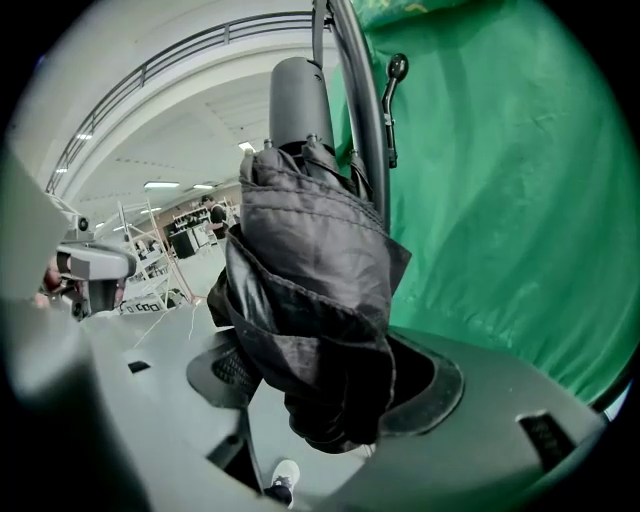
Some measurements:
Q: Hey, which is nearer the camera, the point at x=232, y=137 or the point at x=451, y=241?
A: The closer one is the point at x=451, y=241.
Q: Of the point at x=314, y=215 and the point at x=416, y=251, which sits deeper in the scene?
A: The point at x=416, y=251 is farther.
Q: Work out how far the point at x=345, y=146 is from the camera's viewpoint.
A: 227 mm or so.
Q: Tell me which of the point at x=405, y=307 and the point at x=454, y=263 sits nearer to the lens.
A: The point at x=454, y=263, by the look of it.
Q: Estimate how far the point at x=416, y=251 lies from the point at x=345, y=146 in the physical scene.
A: Best guess: 208 mm.
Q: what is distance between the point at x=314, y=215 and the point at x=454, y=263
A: 179 mm
